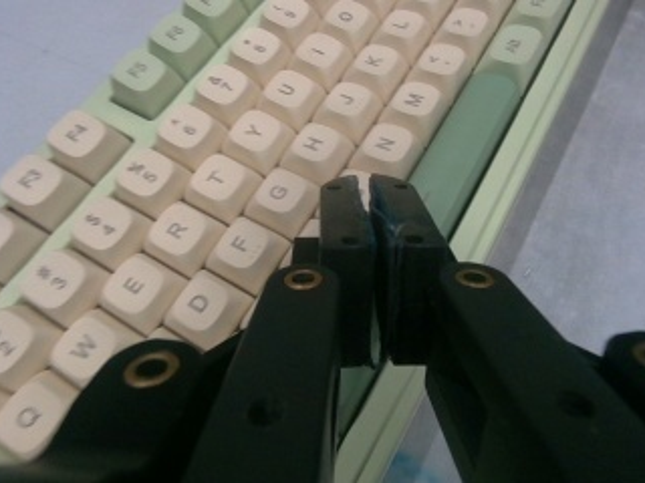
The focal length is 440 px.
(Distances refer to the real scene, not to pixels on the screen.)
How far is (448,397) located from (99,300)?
9.3 centimetres

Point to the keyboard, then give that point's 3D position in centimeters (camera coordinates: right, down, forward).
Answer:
[216, 151], at (-3.3, -2.8, 13.7)

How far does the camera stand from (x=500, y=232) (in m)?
0.128

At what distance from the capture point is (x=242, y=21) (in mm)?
160

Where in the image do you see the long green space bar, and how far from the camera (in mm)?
(472, 125), 128 mm

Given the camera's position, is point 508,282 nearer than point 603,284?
Yes

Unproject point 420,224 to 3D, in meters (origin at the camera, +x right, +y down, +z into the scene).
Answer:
(0.020, -0.003, 0.086)

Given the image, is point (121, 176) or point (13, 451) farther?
point (121, 176)

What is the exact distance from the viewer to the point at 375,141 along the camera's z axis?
0.421ft

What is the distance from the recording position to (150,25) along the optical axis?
21.5 centimetres

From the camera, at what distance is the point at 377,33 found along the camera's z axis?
0.148 metres

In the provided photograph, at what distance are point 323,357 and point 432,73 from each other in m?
0.109

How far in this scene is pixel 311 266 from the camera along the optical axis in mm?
81

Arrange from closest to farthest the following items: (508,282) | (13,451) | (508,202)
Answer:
(508,282) < (13,451) < (508,202)

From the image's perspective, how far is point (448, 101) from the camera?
13.7cm

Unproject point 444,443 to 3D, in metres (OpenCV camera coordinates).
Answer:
(0.033, 0.055, 0.117)

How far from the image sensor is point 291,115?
0.450ft

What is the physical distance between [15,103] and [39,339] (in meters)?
0.143

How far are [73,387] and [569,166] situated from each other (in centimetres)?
16.5
